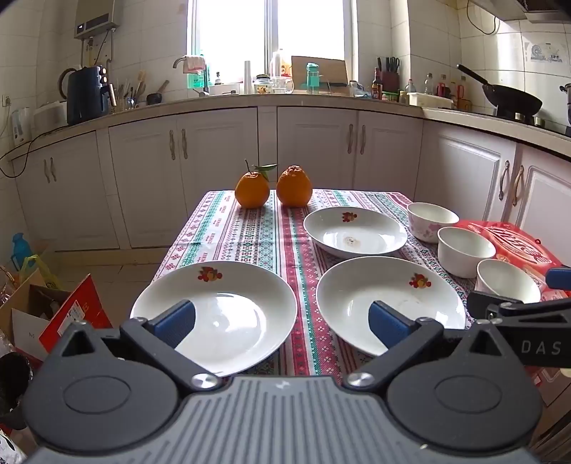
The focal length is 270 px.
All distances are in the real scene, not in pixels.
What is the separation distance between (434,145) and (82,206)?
190.9cm

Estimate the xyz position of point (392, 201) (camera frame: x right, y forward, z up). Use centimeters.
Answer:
(29.3, 66.9, 10.2)

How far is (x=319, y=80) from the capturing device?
1.395 meters

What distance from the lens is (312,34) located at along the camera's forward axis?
4.580 feet

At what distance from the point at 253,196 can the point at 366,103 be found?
86.2cm

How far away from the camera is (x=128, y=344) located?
78 mm

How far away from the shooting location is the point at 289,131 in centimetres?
115.3

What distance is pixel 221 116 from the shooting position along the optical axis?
1.086 meters

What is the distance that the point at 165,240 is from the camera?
1.349 meters

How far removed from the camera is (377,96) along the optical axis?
1.431m

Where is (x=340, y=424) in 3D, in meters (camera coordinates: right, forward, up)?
(0.012, 0.045, -0.039)

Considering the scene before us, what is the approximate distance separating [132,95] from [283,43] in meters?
1.034

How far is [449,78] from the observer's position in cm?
119.2

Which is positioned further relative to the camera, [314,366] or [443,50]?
[443,50]

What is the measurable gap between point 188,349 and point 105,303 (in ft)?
3.855

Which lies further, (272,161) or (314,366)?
(272,161)

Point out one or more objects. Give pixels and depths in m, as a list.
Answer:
- patterned tablecloth [250, 232]: 0.500 m
